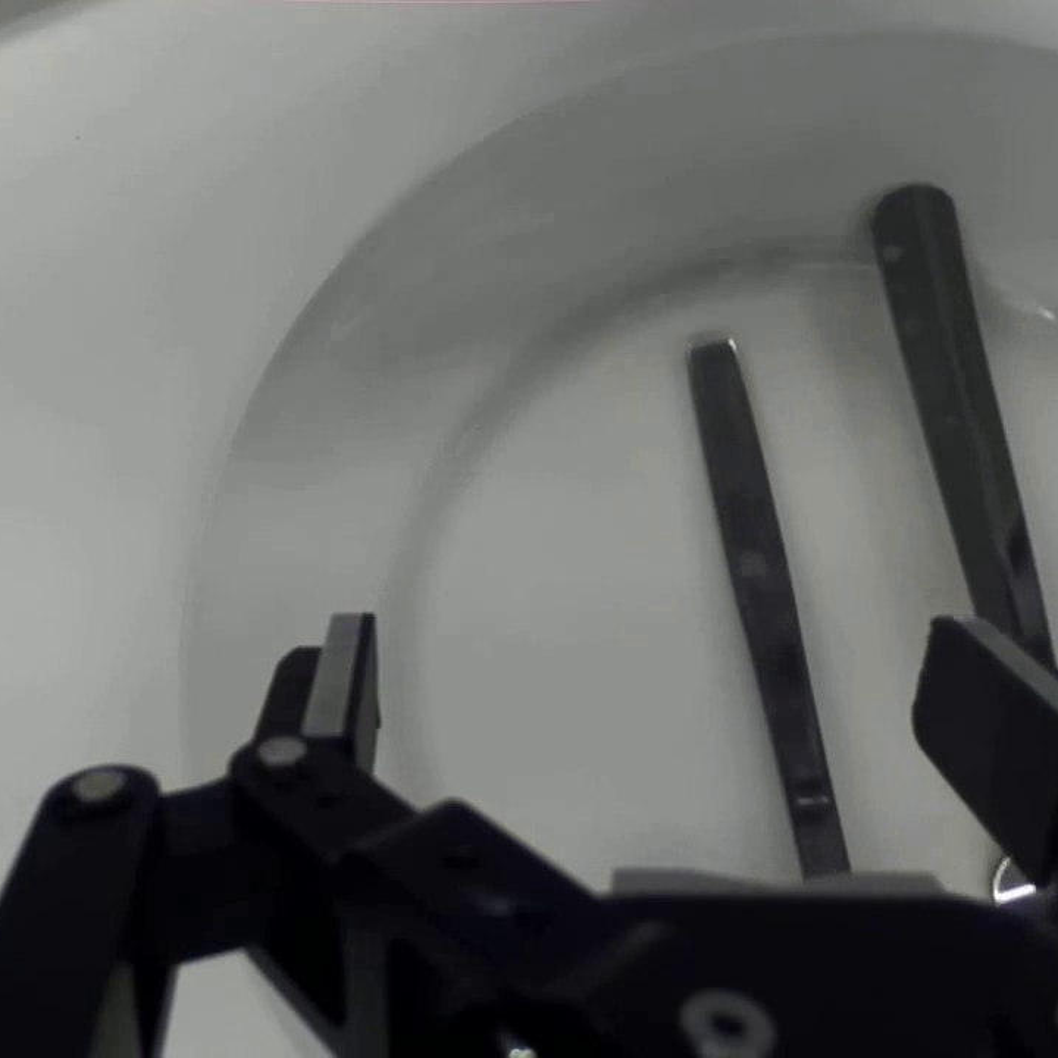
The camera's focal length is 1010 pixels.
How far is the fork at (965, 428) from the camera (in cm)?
19.2
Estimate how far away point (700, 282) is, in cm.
21.4
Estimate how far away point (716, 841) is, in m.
0.210
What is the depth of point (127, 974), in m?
0.087
